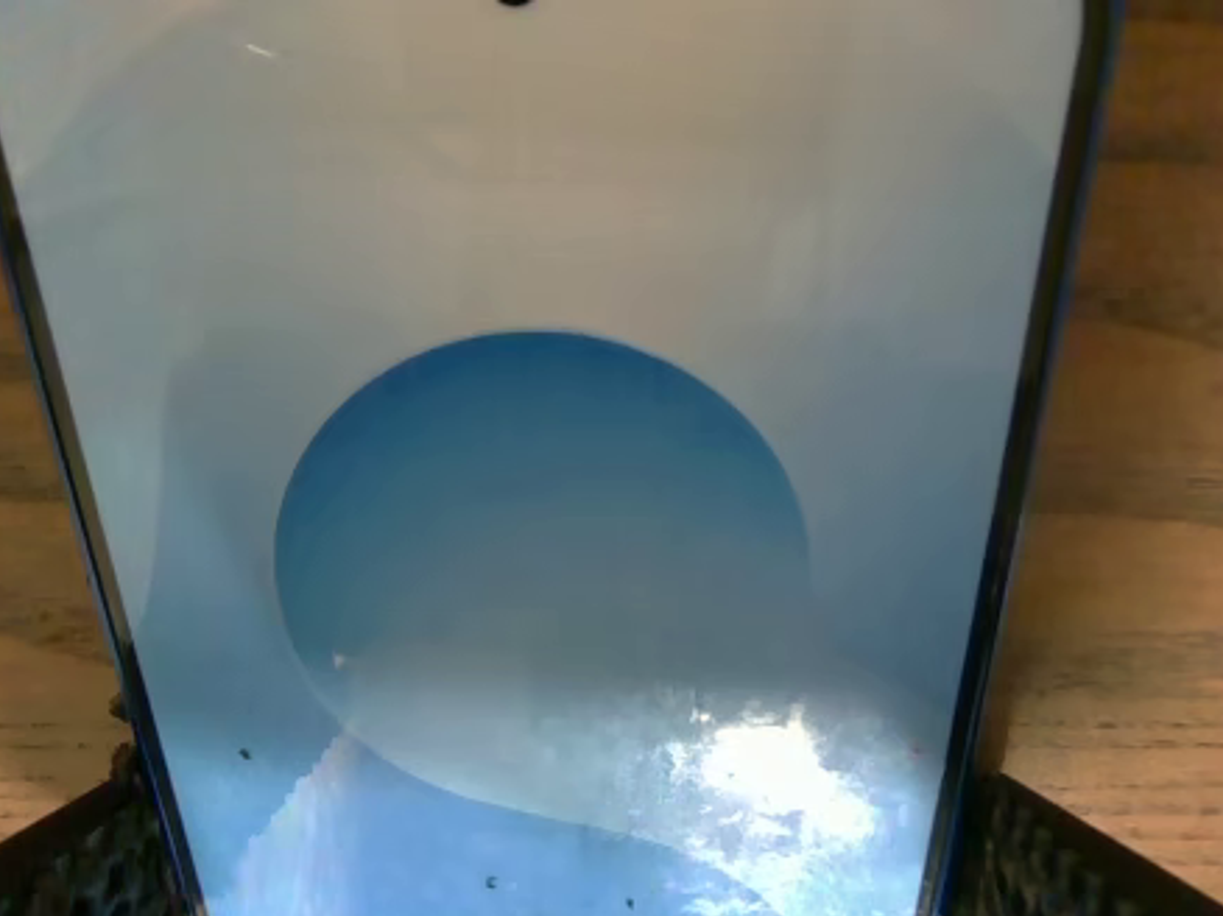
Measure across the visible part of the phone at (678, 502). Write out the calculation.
True size ≈ 8.0 cm
Edge pixels: (73, 502), (1020, 502)
Apparent size = 1020 - 73 = 947 px
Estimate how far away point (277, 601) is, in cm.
7.8
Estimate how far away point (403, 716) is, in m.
0.08
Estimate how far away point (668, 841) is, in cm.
8.8
